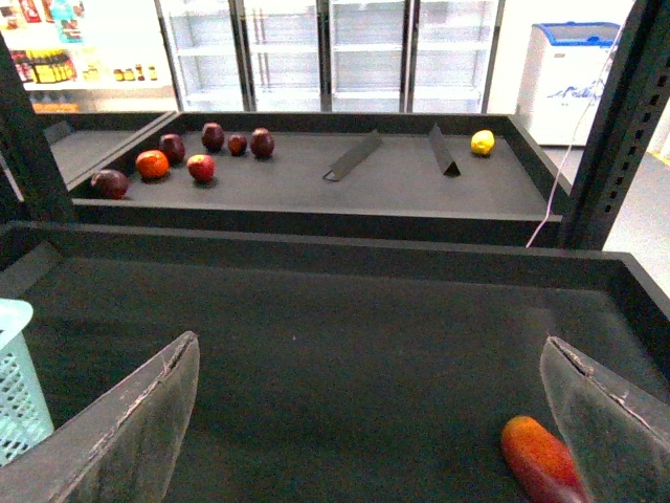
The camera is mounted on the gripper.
orange fruit in view: Yes
pixel of the red apple: (200, 168)
viewer distance to point (599, 256): 27 in
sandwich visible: No
yellow fruit position in the image: (482, 141)
